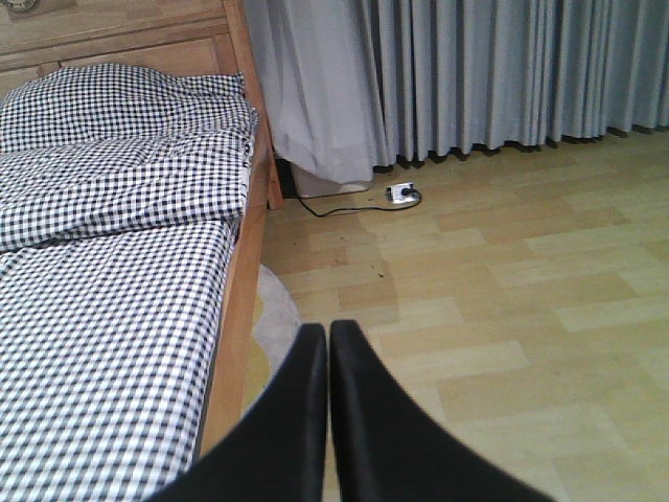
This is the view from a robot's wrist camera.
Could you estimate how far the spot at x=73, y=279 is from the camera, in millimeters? It's 1038 millimeters away.
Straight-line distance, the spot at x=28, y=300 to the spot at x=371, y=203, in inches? 56.5 inches or so.
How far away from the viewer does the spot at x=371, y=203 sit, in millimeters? About 2186 millimeters.
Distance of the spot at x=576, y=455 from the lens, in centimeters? 109.2 centimeters from the camera.
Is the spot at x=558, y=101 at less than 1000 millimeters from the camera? no
